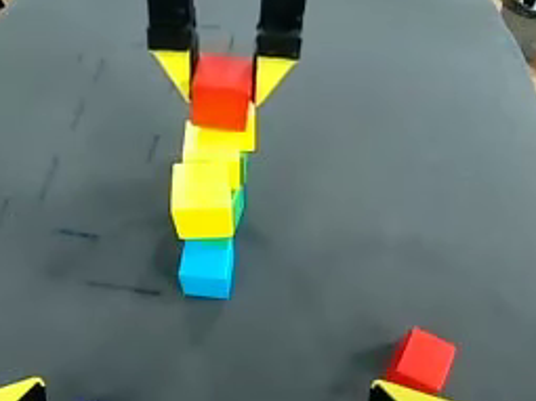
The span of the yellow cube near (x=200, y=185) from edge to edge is 0.030 m.
